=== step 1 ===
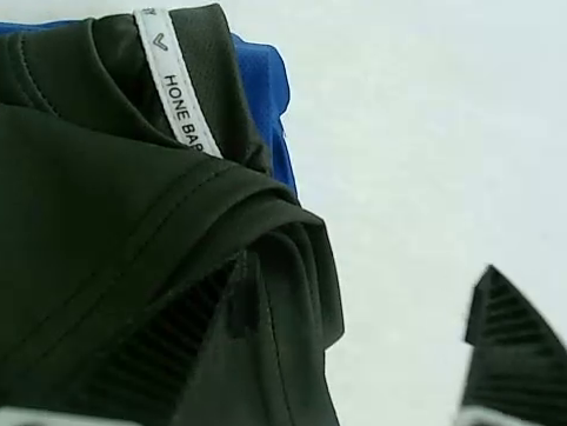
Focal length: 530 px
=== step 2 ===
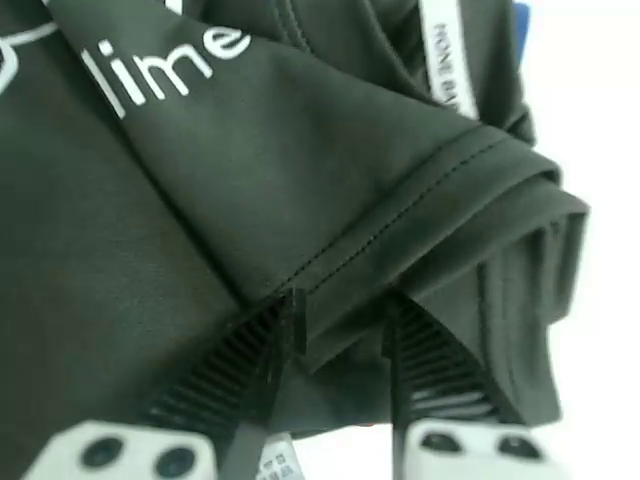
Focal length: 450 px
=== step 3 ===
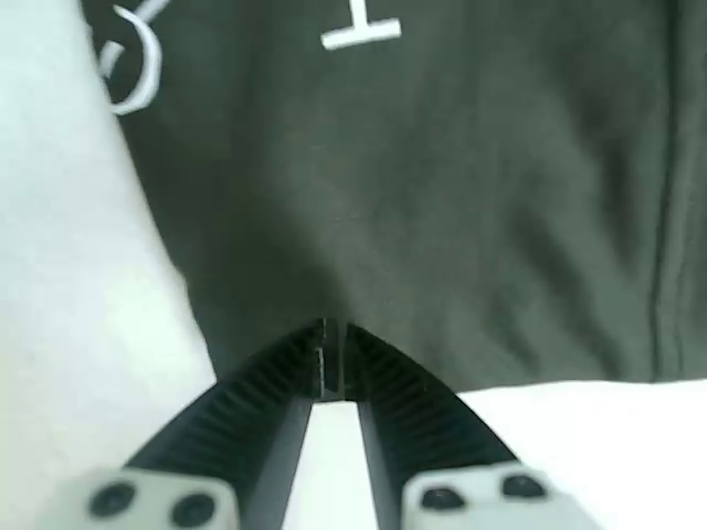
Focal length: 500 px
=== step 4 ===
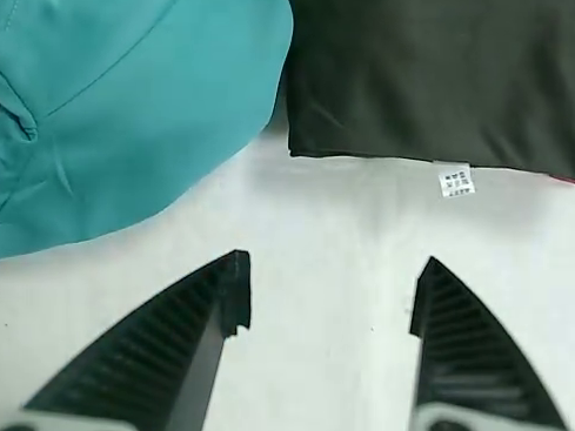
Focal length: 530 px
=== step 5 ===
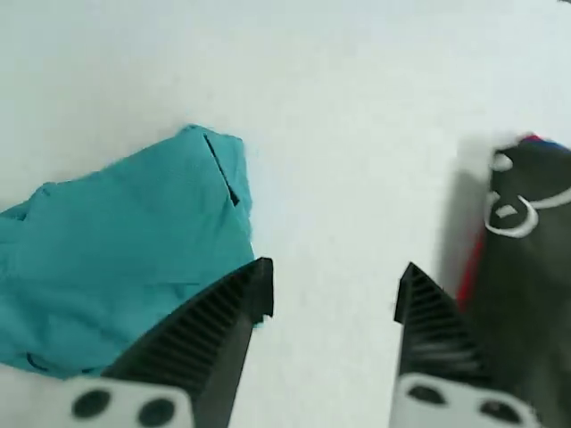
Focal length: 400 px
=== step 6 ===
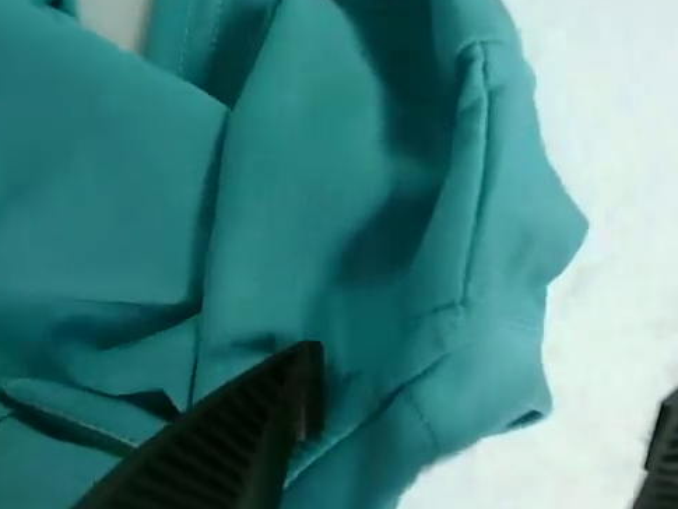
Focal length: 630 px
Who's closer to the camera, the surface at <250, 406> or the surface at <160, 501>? the surface at <160, 501>
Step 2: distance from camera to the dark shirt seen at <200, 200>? ~12.0cm
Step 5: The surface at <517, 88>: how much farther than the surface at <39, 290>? ~4.8cm
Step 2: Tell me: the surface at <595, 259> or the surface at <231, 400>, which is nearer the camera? the surface at <231, 400>
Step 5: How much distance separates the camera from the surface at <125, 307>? ~24.5cm
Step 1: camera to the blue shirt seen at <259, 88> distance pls ~18.1cm
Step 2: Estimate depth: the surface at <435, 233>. ~10.9cm
